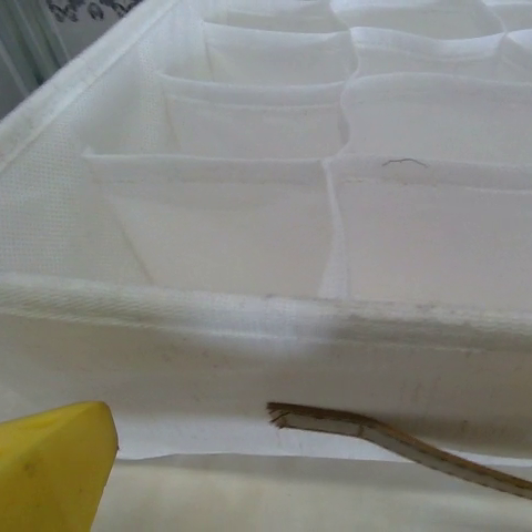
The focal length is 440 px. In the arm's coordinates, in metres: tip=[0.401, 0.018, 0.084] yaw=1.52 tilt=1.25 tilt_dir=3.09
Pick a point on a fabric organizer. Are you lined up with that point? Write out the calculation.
Fabric organizer: at (314, 321)
Where the gripper would land if lowered vertically: (331, 434)
Gap right in the image: about -0.002 m
Gap up in the image: about 0.006 m
Image right, in the arm's axes = (cos(yaw), sin(yaw)) = (cos(1.52), sin(1.52)) = (0.051, 0.999)
Image up, in the arm's axes = (-sin(yaw), cos(yaw)) = (-0.999, 0.051)
Move = gap right * image right + gap up * image up = -0.002 * (0.051, 0.999) + 0.006 * (-0.999, 0.051) = (-0.006, -0.002) m
Target = tip + move = (0.401, 0.018) + (-0.006, -0.002) = (0.395, 0.016) m
Distance to move = sqrt((-0.006)^2 + (-0.002)^2) = 0.006 m
Lined up (within 0.02 m)? 0.006 < 0.02, so yes
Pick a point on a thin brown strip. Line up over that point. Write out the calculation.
Thin brown strip: at (412, 444)
Where the gripper would land if lowered vertically: (331, 434)
Gap right in the image: about 0.019 m
Gap up in the image: about 0.001 m
Image right, in the arm's axes = (cos(yaw), sin(yaw)) = (cos(1.52), sin(1.52)) = (0.051, 0.999)
Image up, in the arm's axes = (-sin(yaw), cos(yaw)) = (-0.999, 0.051)
Move = gap right * image right + gap up * image up = 0.019 * (0.051, 0.999) + 0.001 * (-0.999, 0.051) = (0.000, 0.019) m
Target = tip + move = (0.401, 0.018) + (0.000, 0.019) = (0.401, 0.037) m
Distance to move = sqrt(0.000^2 + 0.019^2) = 0.019 m
Lined up to begin with (within 0.02 m)? 0.019 < 0.02, so yes
